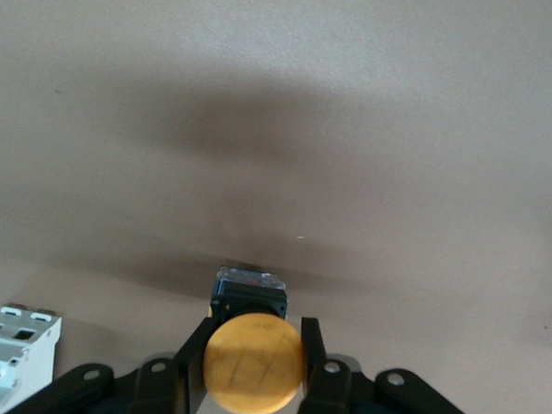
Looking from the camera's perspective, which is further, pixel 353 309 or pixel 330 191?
pixel 353 309

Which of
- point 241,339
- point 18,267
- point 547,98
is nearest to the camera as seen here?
point 241,339

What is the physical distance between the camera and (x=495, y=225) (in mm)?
208

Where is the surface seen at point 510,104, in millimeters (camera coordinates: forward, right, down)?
(186, 124, -54)

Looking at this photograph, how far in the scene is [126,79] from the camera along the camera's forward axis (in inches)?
7.07

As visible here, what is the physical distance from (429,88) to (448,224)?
3.09 inches

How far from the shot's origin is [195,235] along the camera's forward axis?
0.21 m

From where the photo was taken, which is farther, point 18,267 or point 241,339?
point 18,267

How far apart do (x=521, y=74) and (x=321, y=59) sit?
0.10 metres

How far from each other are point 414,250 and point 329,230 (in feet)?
0.17

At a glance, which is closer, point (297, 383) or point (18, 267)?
point (297, 383)

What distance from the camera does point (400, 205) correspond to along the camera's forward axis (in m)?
0.20

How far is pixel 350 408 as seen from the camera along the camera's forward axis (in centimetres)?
10.3

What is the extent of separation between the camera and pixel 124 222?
20.3 cm

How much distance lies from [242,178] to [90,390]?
4.71 inches

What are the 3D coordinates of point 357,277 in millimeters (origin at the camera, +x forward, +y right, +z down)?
(216, 49, 42)

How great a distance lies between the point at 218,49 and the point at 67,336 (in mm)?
194

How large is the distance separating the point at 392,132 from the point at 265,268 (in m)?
0.10

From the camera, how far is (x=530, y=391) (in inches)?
9.78

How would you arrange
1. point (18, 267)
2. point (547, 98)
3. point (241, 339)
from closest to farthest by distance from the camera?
point (241, 339), point (547, 98), point (18, 267)

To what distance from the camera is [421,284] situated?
8.63 inches

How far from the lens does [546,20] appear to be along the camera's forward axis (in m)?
0.17

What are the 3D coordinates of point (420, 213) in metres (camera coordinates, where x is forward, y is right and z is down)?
(0.205, 0.083, 0.004)
